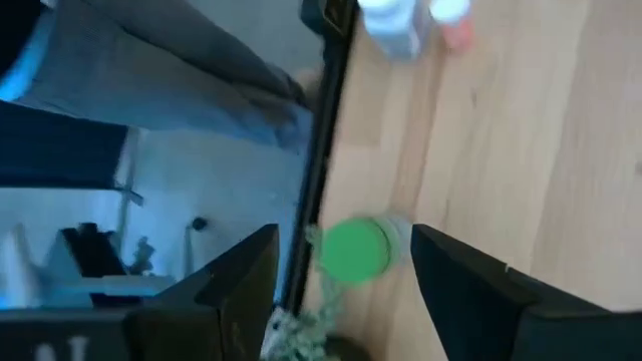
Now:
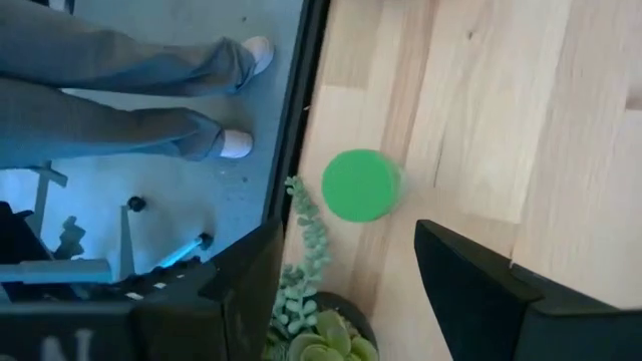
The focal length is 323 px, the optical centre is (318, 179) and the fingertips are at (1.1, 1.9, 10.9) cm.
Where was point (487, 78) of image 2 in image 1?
[491, 140]
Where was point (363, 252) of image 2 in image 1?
[376, 300]
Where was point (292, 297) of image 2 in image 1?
[304, 341]
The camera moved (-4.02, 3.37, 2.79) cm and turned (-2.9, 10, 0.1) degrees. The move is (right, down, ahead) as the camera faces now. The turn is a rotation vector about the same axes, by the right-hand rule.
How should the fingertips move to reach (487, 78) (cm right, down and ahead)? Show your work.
Same point in image 1: (491, 140)
Lens distortion: small
With the camera's turn undone = (491, 140) rotated by (2.9, -10, -0.1) degrees = (425, 126)
Disparity in x = 425 - 487 = -62 px
Pixels from centre = 425 - 318 = 107 px
Depth = (focal length · move right - pixels from centre · move ahead) / disparity = (323 · (-4.02) - 107 · 2.79) / (-62) = (-1298.46 - 298.53) / (-62) = -1596.99 / (-62) = 25.8 cm
Right of the camera = (x - centre x) · depth / focal length = (487 - 318) · 25.8 / 323 = 13.5 cm
Down from the camera = (y - centre y) · depth / focal length = (78 - 179) · 25.8 / 323 = -8.1 cm
From the fingertips = (right, down, depth) - fingertips = (13.5, -8.1, 25.8) - (1.1, 1.9, 10.9) = (12.4, -10.0, 14.9) cm
Between the fingers? no
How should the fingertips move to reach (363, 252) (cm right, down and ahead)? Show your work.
Same point in image 1: (376, 300)
Lens distortion: small
With the camera's turn undone = (376, 300) rotated by (2.9, -10, -0.1) degrees = (319, 280)
Disparity in x = 319 - 363 = -44 px
Pixels from centre = 319 - 318 = 1 px
Depth = (focal length · move right - pixels from centre · move ahead) / disparity = (323 · (-4.02) - 1 · 2.79) / (-44) = (-1298.46 - 2.79) / (-44) = -1301.25 / (-44) = 29.6 cm
Right of the camera = (x - centre x) · depth / focal length = (363 - 318) · 29.6 / 323 = 4.1 cm
Down from the camera = (y - centre y) · depth / focal length = (252 - 179) · 29.6 / 323 = 6.7 cm
From the fingertips = (right, down, depth) - fingertips = (4.1, 6.7, 29.6) - (1.1, 1.9, 10.9) = (3.0, 4.8, 18.7) cm
Between the fingers? no
